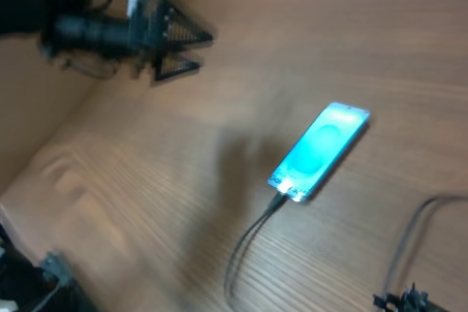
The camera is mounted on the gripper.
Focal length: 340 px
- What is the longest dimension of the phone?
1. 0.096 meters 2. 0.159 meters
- 2.
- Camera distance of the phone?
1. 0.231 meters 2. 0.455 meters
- 2.
